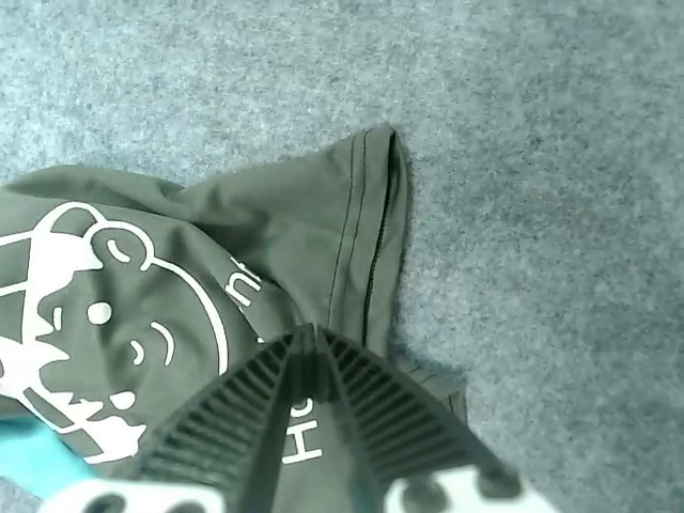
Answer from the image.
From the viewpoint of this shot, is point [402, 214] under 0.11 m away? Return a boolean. false
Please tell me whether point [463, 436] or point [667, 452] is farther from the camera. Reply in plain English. The more distant is point [667, 452].
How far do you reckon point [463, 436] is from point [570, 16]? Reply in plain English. approx 0.222 m
